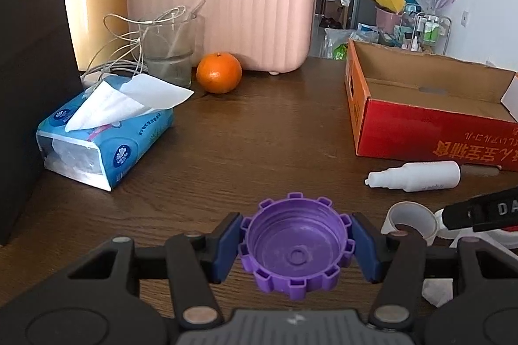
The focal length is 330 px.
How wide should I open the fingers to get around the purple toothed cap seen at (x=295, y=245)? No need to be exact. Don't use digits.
five centimetres

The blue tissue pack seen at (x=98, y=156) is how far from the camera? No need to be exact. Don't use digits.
twenty-five centimetres

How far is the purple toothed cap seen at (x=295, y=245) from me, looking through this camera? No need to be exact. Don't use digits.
fourteen centimetres

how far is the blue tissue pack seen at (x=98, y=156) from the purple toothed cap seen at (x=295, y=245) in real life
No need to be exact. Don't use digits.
twenty centimetres

